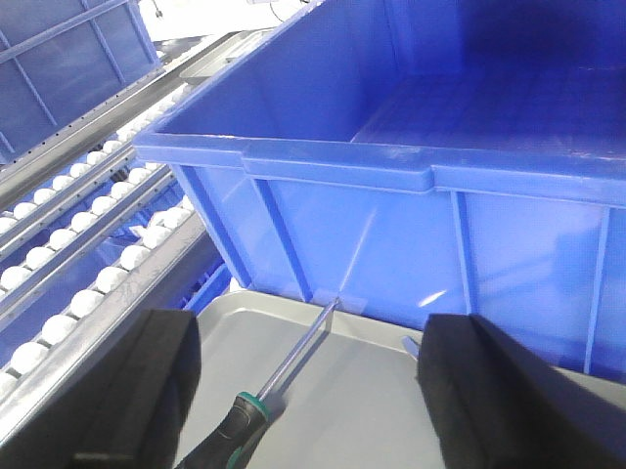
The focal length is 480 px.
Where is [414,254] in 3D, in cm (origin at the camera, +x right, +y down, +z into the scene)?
(6.4, 2.3, 30.3)

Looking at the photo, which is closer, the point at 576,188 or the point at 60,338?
the point at 576,188

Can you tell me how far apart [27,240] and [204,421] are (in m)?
0.519

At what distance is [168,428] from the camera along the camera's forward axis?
84 mm

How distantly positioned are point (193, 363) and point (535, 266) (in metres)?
0.216

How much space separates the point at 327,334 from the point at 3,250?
55.9 cm

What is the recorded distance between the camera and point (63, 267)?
24.39 inches

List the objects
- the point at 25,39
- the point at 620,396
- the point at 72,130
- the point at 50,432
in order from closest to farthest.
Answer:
the point at 50,432
the point at 620,396
the point at 25,39
the point at 72,130

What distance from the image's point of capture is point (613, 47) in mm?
569

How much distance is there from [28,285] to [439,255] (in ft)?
1.716

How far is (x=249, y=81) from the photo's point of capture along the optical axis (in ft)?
1.428

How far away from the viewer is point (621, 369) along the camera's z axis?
280mm

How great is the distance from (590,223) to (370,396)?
18.2cm

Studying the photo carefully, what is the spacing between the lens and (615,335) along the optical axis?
26.5 cm

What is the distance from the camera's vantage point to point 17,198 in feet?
2.505

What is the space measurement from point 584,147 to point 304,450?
1.319ft

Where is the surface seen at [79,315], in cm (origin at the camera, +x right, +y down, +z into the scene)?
(-24.4, 10.1, 50.6)

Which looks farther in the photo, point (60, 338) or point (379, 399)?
point (60, 338)

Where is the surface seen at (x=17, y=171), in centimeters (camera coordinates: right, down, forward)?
(-51.1, -8.2, 83.5)

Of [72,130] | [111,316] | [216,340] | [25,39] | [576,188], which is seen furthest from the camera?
[72,130]

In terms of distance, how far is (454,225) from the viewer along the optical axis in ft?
0.881

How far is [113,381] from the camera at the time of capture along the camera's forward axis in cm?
8.3

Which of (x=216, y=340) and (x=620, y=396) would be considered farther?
(x=216, y=340)
